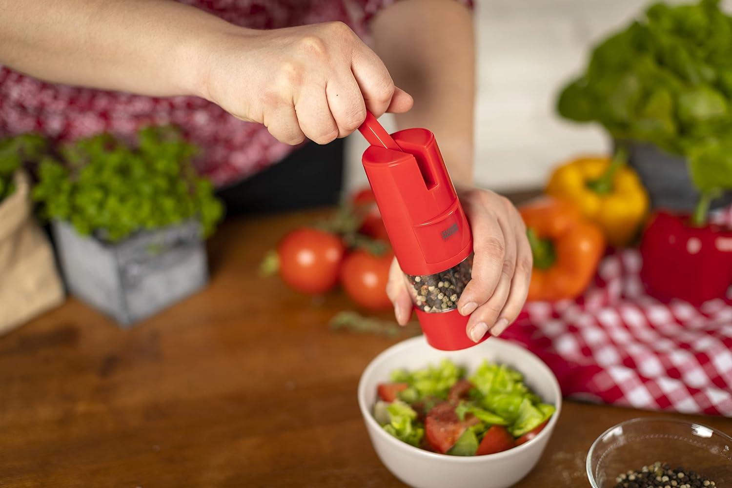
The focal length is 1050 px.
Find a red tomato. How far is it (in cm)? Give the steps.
Position in the image: (310, 259)
Opposite edges: (281, 241), (337, 277)
Size in pixels = sqrt((337 - 281)**2 + (277 - 241)**2) = 67 px
True size ~ 5.9 cm
Distance from the camera = focal length * true size / size in pixels = 1050 * 5.9 / 67 = 92.5 cm
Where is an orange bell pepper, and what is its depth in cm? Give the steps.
Position in the image: (560, 249)
Opposite edges: (556, 200), (566, 297)
Size in pixels = sqrt((566 - 556)**2 + (297 - 200)**2) = 98 px
True size ~ 8.9 cm
Distance from the camera = focal length * true size / size in pixels = 1050 * 8.9 / 98 = 95.4 cm
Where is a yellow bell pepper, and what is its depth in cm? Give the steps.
Position in the image: (603, 194)
Opposite edges: (561, 165), (642, 222)
Size in pixels = sqrt((642 - 561)**2 + (222 - 165)**2) = 99 px
True size ~ 9.7 cm
Distance from the camera = focal length * true size / size in pixels = 1050 * 9.7 / 99 = 102.9 cm
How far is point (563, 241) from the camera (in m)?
0.950
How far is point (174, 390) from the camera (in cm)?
82.5
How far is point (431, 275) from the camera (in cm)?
69.6
